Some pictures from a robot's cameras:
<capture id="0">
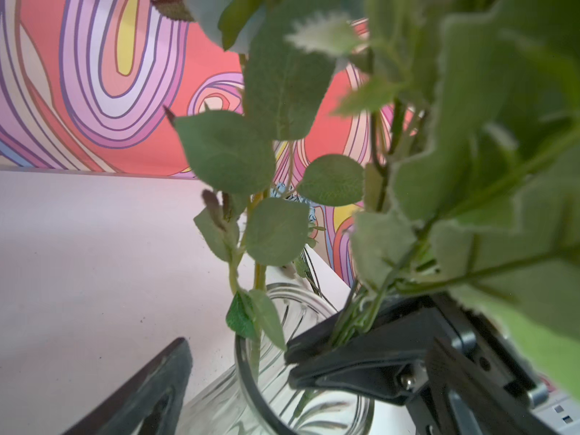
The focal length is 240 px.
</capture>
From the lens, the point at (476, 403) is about 6.3 centimeters away.
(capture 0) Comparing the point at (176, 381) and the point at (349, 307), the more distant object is the point at (349, 307).
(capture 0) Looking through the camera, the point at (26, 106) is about 39.7 centimeters away.
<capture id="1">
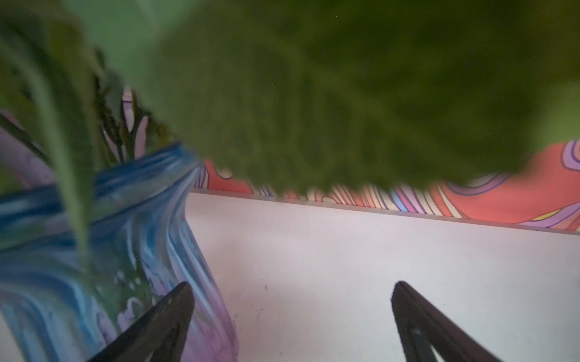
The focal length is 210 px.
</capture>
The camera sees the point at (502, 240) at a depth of 37.1 centimeters.
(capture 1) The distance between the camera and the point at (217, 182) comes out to 43.1 centimeters.
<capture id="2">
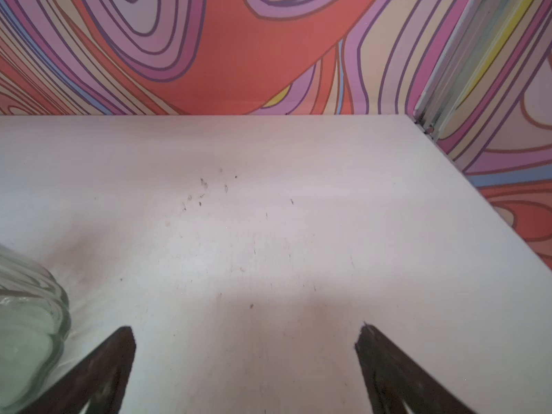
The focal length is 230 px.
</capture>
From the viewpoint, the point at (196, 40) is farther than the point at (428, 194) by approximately 5.4 centimeters.
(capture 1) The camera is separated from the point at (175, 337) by 8.5 centimeters.
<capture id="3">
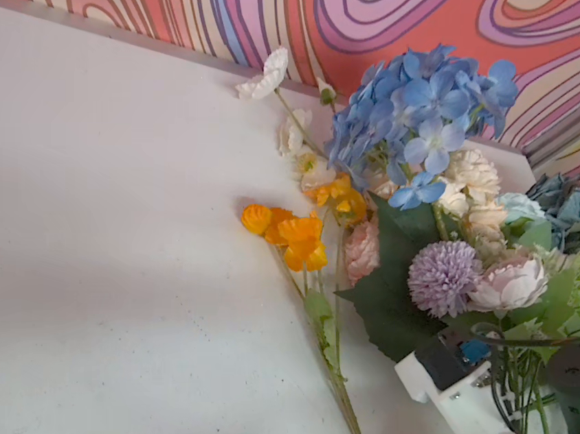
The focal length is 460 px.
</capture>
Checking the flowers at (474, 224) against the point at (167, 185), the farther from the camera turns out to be the flowers at (474, 224).
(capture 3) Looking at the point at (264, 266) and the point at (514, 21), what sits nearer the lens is the point at (264, 266).
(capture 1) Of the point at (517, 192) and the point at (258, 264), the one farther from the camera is the point at (517, 192).
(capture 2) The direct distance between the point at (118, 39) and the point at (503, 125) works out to 53.2 centimeters.
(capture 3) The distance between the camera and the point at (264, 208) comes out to 42.9 centimeters.
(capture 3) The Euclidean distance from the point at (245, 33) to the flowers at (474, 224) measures 31.6 centimeters.
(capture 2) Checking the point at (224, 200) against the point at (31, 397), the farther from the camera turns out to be the point at (224, 200).
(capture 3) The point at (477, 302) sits 38.9 centimeters from the camera.
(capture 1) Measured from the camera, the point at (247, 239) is 32.1 centimeters away.
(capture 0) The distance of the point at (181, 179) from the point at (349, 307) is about 60.4 centimeters.
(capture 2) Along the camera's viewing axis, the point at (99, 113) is 37.6 centimeters out.
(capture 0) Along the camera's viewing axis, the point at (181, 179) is 63.4 centimeters out.
